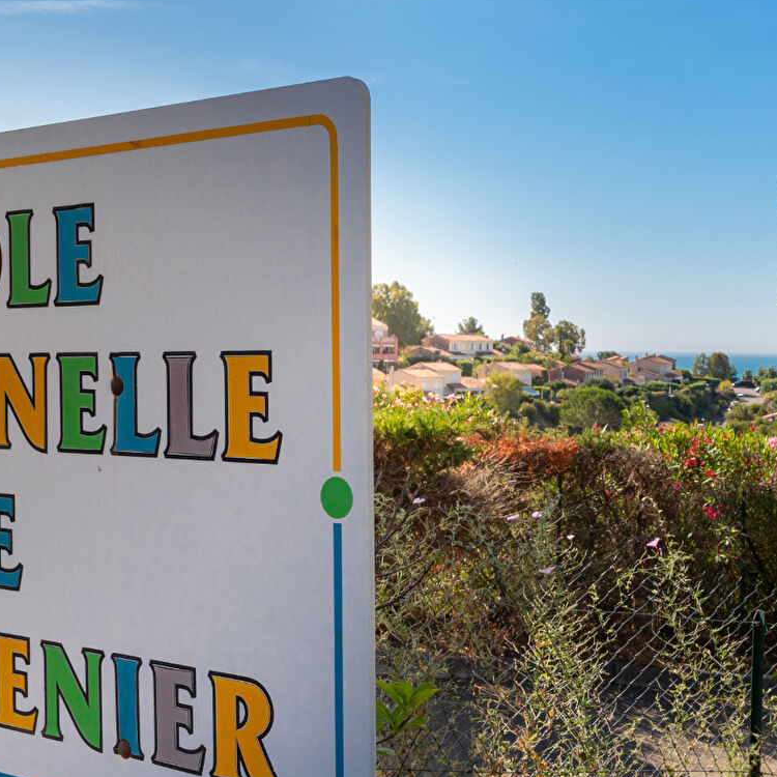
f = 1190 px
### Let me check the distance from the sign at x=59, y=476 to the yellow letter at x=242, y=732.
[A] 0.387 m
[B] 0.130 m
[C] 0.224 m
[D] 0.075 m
[A]

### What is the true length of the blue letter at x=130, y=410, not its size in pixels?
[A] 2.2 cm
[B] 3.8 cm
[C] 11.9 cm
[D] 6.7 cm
[C]

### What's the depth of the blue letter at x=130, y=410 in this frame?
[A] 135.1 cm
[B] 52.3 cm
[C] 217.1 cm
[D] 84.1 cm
[A]

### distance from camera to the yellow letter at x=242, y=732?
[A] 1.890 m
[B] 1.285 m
[B]

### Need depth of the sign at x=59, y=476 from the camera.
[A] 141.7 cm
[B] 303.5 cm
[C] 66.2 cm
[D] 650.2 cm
[A]

